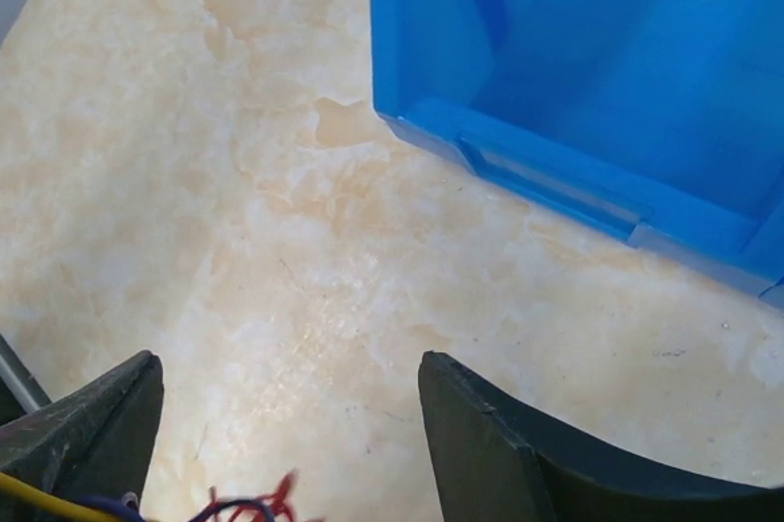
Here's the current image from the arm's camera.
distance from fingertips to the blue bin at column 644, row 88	20 cm
